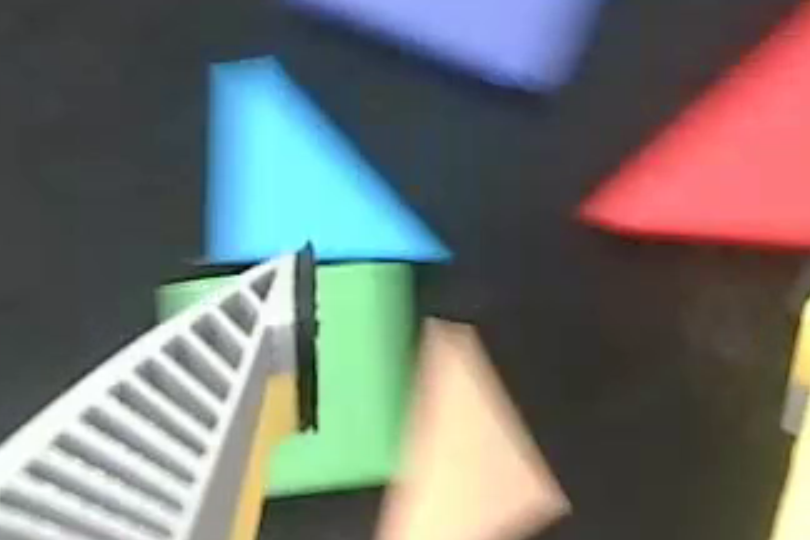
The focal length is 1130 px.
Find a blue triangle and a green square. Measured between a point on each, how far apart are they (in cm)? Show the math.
Blue triangle: at (291, 186), depth ~ 19.8 cm
Green square: at (363, 298), depth ~ 18.9 cm
Gap across the image ~ 2.2 cm
Depth gap = 19.8 - 18.9 = 0.9 cm
Straight-line distance = sqrt(gap across the image**2 + depth gap**2) = sqrt(2.2**2 + 0.9**2) = 2.4 cm
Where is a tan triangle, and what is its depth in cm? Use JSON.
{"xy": [476, 493], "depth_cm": 18.6}
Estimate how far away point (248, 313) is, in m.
0.121
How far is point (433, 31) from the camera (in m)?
0.201
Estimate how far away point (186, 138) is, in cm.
20.1
